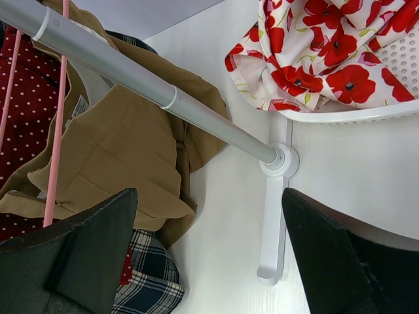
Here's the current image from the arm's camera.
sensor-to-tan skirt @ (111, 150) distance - 31 cm
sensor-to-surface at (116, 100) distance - 31 cm
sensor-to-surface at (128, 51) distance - 36 cm
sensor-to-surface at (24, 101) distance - 29 cm
